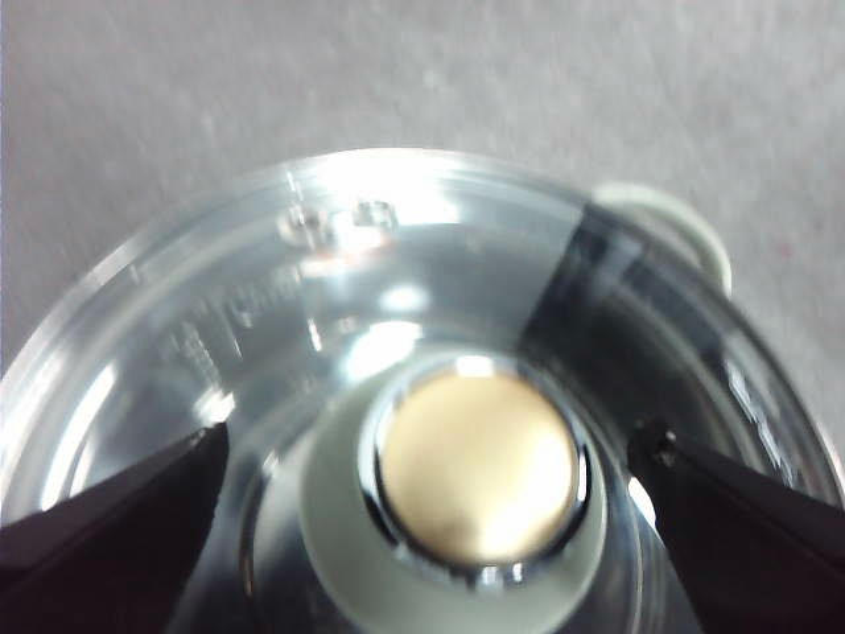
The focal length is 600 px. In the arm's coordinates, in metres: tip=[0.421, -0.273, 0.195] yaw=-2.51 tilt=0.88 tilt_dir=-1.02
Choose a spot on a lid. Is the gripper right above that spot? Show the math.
Lid: at (264, 304)
Spot straight below the gripper: (431, 438)
Error right in the image: about -0.058 m
Error up in the image: about 0.076 m
Image right, in the arm's axes = (cos(yaw), sin(yaw)) = (cos(-2.51), sin(-2.51)) = (-0.807, -0.590)
Image up, in the arm's axes = (-sin(yaw), cos(yaw)) = (0.590, -0.807)
Move = error right * image right + error up * image up = -0.058 * (-0.807, -0.590) + 0.076 * (0.590, -0.807) = (0.092, -0.027) m
Target = tip + move = (0.421, -0.273) + (0.092, -0.027) = (0.513, -0.300) m
Length of the move = sqrt(0.092^2 + (-0.027)^2) = 0.096 m
Lined up (within 0.02 m)? 0.096 >= 0.02, so no
